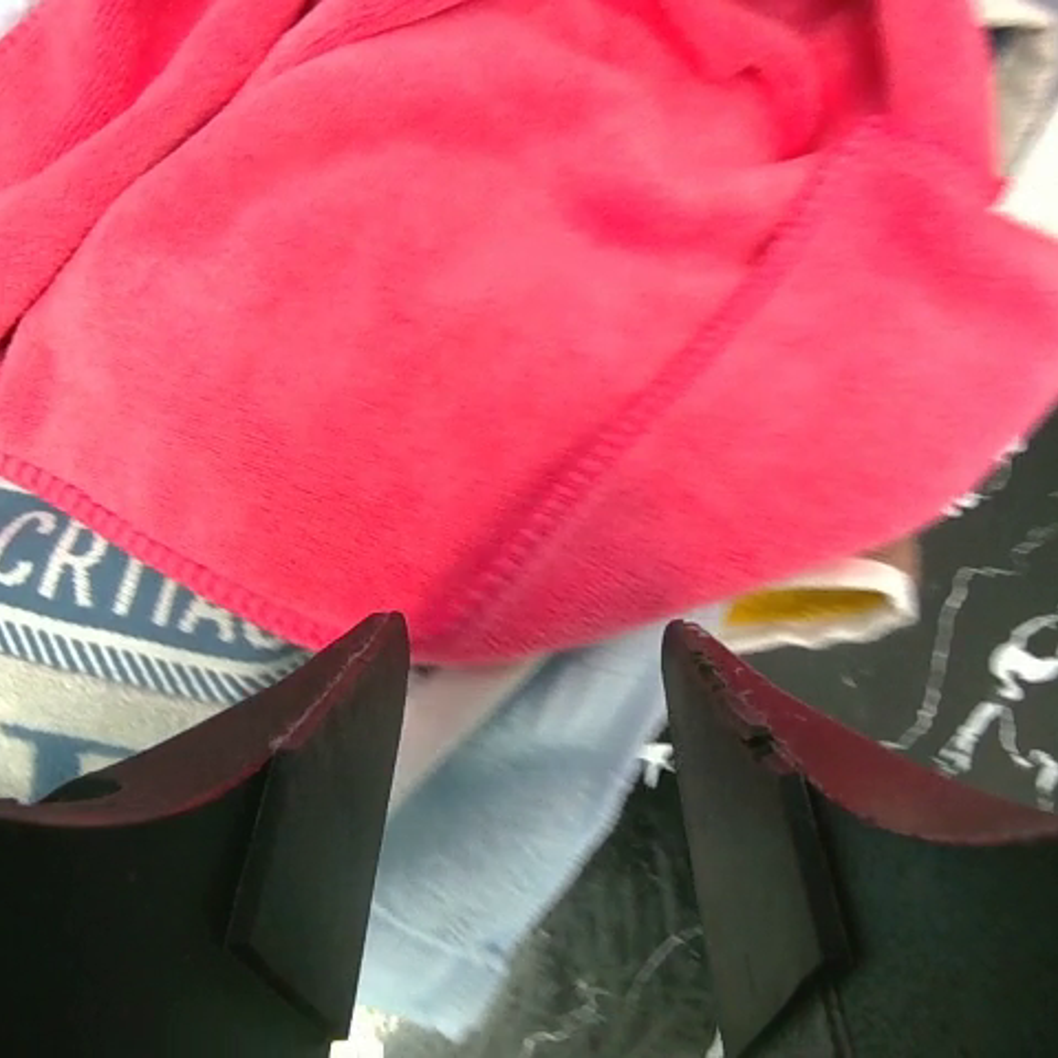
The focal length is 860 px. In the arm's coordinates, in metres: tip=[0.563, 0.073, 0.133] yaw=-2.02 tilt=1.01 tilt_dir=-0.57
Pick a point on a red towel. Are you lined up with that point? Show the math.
Red towel: pixel (530, 325)
Going straight down, the gripper lands at: (519, 649)
Gap right in the picture ≈ 0.001 m
Gap up in the picture ≈ 0.065 m
Picture right, in the arm's axes = (cos(yaw), sin(yaw)) = (cos(-2.02), sin(-2.02)) = (-0.434, -0.901)
Picture up, in the arm's axes = (-sin(yaw), cos(yaw)) = (0.901, -0.434)
Move = gap right * picture right + gap up * picture up = 0.001 * (-0.434, -0.901) + 0.065 * (0.901, -0.434) = (0.058, -0.029) m
New position = tip + move = (0.563, 0.073) + (0.058, -0.029) = (0.621, 0.044) m
Distance to move = sqrt(0.058^2 + (-0.029)^2) = 0.065 m
Lined up (within 0.02 m)? 0.065 >= 0.02, so no
